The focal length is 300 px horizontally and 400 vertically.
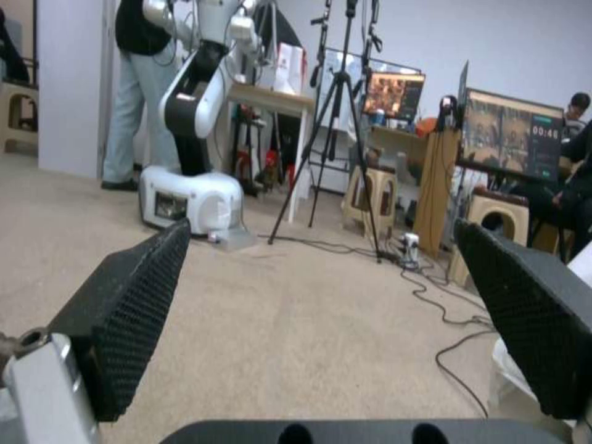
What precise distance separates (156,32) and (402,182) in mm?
2413

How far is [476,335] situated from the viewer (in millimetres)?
1229

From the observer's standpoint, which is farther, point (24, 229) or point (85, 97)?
point (85, 97)

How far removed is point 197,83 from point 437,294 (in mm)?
1621

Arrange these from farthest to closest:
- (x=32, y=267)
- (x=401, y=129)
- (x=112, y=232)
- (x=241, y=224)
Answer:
1. (x=401, y=129)
2. (x=241, y=224)
3. (x=112, y=232)
4. (x=32, y=267)

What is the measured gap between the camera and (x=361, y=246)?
2176 millimetres

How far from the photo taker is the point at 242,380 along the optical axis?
711mm

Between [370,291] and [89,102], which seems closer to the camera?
[370,291]

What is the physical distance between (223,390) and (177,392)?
0.318 feet

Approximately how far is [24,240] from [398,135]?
256.4 centimetres

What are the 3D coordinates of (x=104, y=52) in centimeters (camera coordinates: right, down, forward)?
(-134.9, -89.9, 209.5)

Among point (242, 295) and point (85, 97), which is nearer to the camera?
point (242, 295)

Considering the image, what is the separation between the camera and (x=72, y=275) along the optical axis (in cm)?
96.9

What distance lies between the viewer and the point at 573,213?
180.4 cm

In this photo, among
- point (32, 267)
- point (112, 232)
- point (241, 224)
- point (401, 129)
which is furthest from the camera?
point (401, 129)

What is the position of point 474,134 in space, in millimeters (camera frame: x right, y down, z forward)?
(1072, -401, 1804)

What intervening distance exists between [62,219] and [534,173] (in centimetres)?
253.5

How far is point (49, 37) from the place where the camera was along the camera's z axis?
6.452 feet

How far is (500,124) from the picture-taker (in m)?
1.80

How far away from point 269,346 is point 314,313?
0.28 m

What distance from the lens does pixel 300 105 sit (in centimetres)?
224.1

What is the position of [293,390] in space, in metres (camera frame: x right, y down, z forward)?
(-0.009, 0.300, 0.718)

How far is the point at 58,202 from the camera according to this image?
158.6 cm
